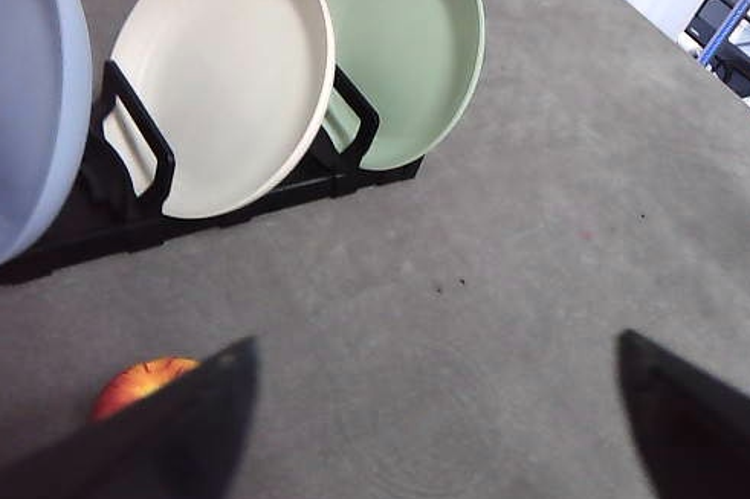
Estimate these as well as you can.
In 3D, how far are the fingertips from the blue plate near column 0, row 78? 419 mm.
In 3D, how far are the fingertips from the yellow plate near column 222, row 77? 423 mm.
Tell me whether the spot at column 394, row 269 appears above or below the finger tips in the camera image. Above.
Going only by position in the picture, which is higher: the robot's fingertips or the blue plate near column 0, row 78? The blue plate near column 0, row 78.
